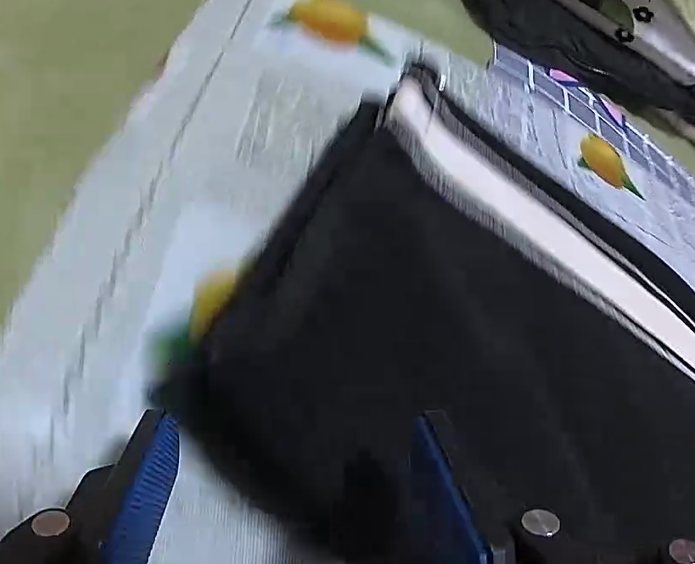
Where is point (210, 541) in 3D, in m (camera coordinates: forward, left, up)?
(0.119, 0.034, -0.066)

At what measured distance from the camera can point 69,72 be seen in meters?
0.191

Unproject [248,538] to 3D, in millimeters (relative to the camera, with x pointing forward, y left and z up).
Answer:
(124, 25, -67)

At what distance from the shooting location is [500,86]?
375mm

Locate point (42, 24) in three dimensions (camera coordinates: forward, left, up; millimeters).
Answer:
(201, 146, 128)

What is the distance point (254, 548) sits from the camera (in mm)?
123

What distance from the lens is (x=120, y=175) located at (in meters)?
0.173

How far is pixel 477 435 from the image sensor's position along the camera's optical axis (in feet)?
0.529

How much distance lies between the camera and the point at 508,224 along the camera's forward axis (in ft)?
0.766

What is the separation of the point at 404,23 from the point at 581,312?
0.286 metres

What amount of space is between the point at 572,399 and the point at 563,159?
0.225m

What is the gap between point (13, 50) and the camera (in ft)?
0.597

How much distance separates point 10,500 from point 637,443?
231 mm

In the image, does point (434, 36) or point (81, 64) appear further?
point (434, 36)

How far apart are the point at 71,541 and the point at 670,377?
27.4 centimetres

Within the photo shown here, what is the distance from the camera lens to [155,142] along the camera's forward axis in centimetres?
19.1

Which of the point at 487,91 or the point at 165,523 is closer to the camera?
the point at 165,523

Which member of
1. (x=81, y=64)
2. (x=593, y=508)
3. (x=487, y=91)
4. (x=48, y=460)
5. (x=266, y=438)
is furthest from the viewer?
(x=487, y=91)

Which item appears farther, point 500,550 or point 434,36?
point 434,36

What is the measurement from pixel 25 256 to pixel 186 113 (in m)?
0.102

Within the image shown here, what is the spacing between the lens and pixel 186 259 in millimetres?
167

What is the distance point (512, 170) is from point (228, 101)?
144mm

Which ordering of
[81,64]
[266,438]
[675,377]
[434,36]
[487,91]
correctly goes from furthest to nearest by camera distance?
1. [434,36]
2. [487,91]
3. [675,377]
4. [81,64]
5. [266,438]
